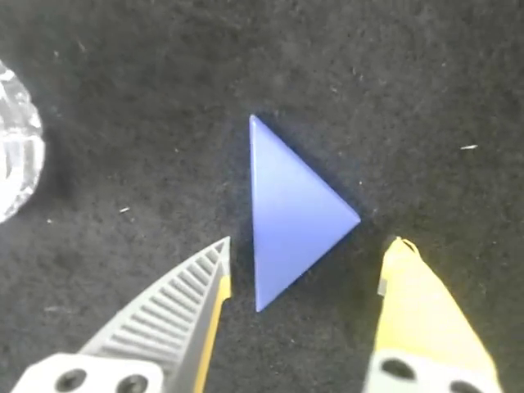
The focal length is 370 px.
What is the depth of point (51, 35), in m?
0.111
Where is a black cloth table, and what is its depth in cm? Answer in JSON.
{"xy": [409, 82], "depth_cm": 11.4}
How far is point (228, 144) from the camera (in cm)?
12.0
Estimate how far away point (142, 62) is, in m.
0.113
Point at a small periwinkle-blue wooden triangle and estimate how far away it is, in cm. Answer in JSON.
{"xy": [288, 214], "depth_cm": 11.8}
